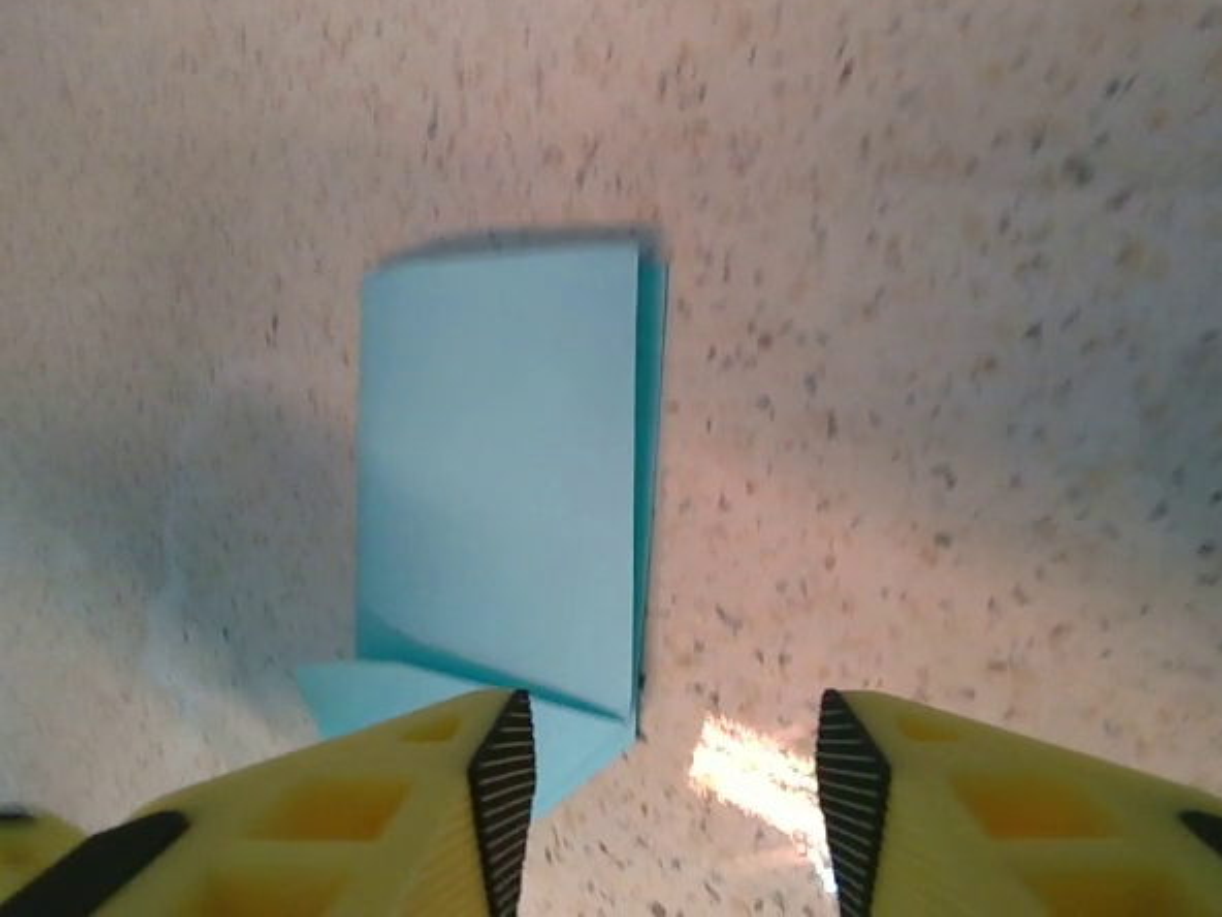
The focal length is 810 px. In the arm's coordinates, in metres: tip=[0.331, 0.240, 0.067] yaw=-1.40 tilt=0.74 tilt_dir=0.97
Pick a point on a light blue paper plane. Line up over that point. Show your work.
Light blue paper plane: pixel (510, 348)
Going straight down, the gripper lands at: (864, 631)
Error right in the picture: about -0.085 m
Error up in the picture: about 0.057 m
Picture right, in the arm's axes = (cos(yaw), sin(yaw)) = (cos(-1.40), sin(-1.40)) = (0.170, -0.985)
Picture up, in the arm's axes = (-sin(yaw), cos(yaw)) = (0.985, 0.170)
Move = error right * picture right + error up * picture up = -0.085 * (0.170, -0.985) + 0.057 * (0.985, 0.170) = (0.042, 0.093) m
New position = tip + move = (0.331, 0.240) + (0.042, 0.093) = (0.373, 0.333) m
Length of the move = sqrt(0.042^2 + 0.093^2) = 0.102 m
Already lined up (within 0.02 m)? 0.102 >= 0.02, so no
